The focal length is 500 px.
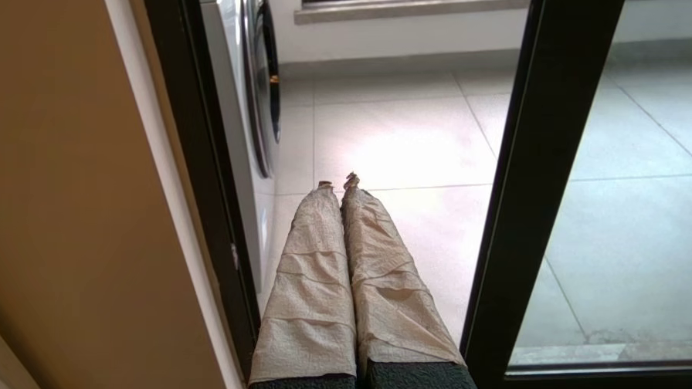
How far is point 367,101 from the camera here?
1.88 metres

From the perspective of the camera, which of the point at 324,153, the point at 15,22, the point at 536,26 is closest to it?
the point at 15,22

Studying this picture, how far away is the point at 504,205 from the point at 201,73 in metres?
0.43

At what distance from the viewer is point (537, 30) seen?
1.829 feet

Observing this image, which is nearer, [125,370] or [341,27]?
[125,370]

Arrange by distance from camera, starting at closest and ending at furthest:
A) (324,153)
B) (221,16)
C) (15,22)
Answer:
(15,22), (221,16), (324,153)

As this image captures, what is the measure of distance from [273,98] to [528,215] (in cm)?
75.2

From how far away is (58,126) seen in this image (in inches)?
17.73

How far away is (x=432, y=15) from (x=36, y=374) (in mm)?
1874

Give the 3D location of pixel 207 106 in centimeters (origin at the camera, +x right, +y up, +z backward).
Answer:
(-15.8, 9.9, -56.8)

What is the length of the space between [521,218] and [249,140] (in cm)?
50.0

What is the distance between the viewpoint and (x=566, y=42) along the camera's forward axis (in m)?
0.57

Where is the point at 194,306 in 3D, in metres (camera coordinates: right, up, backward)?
(-0.200, -0.147, -0.639)

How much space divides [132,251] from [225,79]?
0.37 meters

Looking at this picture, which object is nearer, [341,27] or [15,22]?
[15,22]

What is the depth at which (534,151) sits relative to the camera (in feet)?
2.14

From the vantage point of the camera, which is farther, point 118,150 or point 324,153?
point 324,153

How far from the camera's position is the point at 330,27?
2.06 m

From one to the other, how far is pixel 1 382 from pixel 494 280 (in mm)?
688

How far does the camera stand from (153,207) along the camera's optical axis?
1.736ft

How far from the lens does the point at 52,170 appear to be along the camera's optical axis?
0.48 meters

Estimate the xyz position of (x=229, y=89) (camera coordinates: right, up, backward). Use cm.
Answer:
(-19.7, 17.5, -84.9)

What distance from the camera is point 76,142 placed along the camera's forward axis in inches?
18.22
